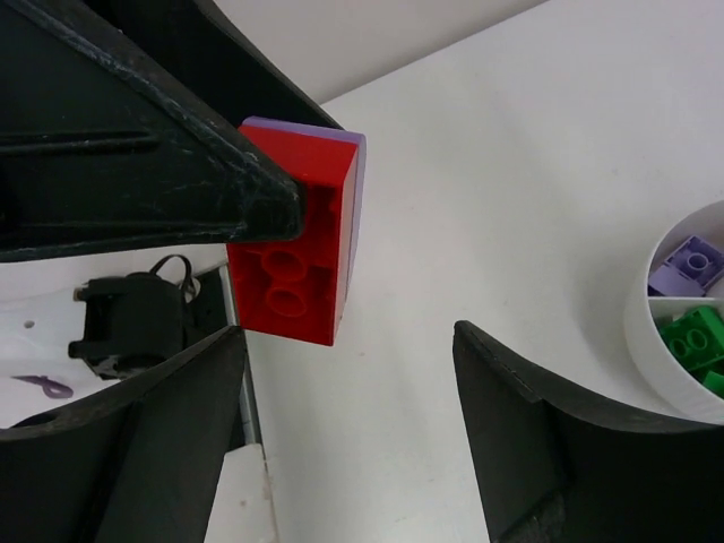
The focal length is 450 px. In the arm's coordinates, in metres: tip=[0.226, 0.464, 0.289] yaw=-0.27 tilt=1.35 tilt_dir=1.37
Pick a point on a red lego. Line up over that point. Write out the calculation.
Red lego: pixel (296, 255)
Spot straight below the gripper: (348, 332)
Offset right in the picture: about -0.001 m
Offset up in the picture: about 0.008 m
Picture right, in the arm's axes = (cos(yaw), sin(yaw)) = (cos(-0.27), sin(-0.27)) = (0.964, -0.267)
Picture up, in the arm's axes = (-sin(yaw), cos(yaw)) = (0.267, 0.964)
Move = offset right * picture right + offset up * picture up = -0.001 * (0.964, -0.267) + 0.008 * (0.267, 0.964) = (0.001, 0.008) m
Goal = tip + move = (0.226, 0.464) + (0.001, 0.008) = (0.227, 0.472) m
Distance to move = sqrt(0.001^2 + 0.008^2) = 0.008 m
Lined up before moving (within 0.02 m)? 0.008 < 0.02, so yes
